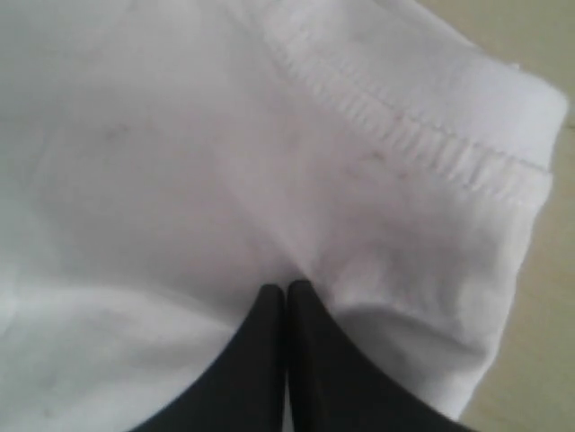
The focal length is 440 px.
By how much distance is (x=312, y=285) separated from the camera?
0.380 feet

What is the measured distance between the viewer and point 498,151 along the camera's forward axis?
111 mm

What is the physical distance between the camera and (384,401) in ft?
0.218

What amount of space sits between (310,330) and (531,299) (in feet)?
0.188

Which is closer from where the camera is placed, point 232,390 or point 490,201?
point 232,390

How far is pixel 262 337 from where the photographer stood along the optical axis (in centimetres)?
8.8

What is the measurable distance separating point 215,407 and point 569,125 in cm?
10.4

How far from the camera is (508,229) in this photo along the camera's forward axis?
0.109 metres

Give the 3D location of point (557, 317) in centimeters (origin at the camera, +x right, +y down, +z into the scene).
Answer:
(6.4, 2.8, 10.6)

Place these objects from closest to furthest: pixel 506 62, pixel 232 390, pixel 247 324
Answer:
pixel 232 390 → pixel 247 324 → pixel 506 62

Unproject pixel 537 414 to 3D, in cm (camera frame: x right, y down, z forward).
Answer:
(6.0, 5.1, 10.6)

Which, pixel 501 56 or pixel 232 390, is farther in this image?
pixel 501 56

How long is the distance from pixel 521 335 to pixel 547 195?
0.113ft

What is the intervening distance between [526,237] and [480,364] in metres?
0.033

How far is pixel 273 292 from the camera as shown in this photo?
108 mm

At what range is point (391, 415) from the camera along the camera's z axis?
6.2cm

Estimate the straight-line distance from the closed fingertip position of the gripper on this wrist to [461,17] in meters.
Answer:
0.096

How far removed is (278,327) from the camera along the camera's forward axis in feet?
0.305

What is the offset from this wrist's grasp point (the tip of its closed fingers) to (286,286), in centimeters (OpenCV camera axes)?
(-0.1, -1.0, 0.1)

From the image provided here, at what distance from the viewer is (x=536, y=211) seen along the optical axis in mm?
110

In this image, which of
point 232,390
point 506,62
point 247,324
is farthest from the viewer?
point 506,62

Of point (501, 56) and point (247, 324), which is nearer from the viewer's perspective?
point (247, 324)

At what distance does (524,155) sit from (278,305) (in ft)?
0.232

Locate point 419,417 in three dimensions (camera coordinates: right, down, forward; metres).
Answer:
(0.019, 0.030, 0.062)
